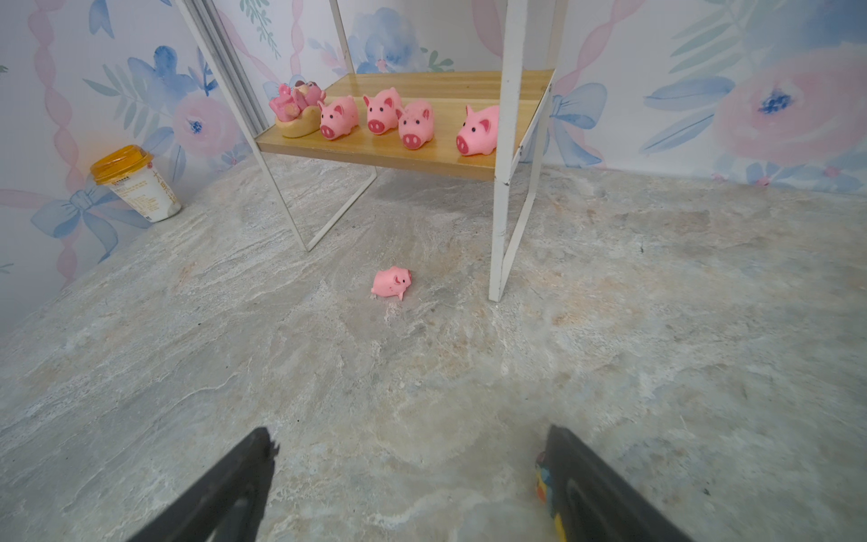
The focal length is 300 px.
Horizontally, the small pig at column 477, row 136 is offset from the gripper to the right.
The forward distance from the fingertips along the approach axis to the small pig at column 477, row 136 is 188 millimetres.
In the eye-in-hand camera, the up/down gap between the gripper's aim and the small pig at column 477, row 136 is 70 millimetres up.
